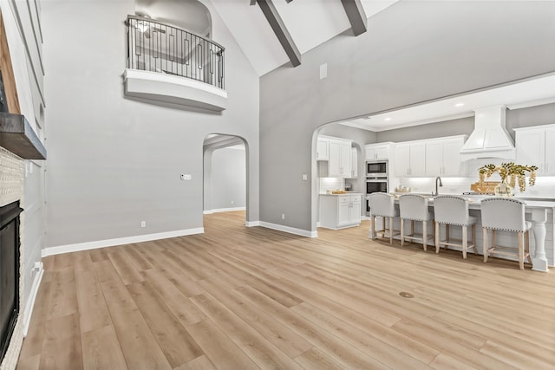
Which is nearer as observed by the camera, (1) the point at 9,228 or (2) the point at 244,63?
(1) the point at 9,228

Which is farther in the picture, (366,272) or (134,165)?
(134,165)

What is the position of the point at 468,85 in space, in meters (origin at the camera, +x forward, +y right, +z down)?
(3.52, 2.57, -1.34)

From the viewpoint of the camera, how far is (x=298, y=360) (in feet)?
5.88

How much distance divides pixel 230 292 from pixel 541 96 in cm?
774

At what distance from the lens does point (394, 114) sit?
7.40 metres

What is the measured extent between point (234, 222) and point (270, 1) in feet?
18.3

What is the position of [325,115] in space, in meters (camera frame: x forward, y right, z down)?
(5.48, 1.01, -1.45)

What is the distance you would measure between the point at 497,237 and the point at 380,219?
2.48 meters

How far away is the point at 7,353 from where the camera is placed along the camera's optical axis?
1420 mm

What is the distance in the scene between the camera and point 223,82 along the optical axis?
6.53m

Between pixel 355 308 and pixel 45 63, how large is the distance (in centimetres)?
590

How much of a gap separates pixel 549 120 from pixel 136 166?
921 cm

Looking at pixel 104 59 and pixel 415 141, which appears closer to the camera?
pixel 104 59

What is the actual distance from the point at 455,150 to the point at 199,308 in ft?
25.7

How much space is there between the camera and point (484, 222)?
4.05 meters

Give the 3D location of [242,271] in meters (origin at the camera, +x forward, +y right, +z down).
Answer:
(3.55, -0.47, 1.17)

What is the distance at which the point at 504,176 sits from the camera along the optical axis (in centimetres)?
442

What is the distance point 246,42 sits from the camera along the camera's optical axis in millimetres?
6633

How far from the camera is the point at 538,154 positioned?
5988mm

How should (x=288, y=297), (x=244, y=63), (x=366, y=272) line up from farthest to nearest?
1. (x=244, y=63)
2. (x=366, y=272)
3. (x=288, y=297)

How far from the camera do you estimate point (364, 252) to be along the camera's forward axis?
15.0 ft

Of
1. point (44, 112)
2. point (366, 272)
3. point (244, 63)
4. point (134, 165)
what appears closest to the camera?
point (366, 272)
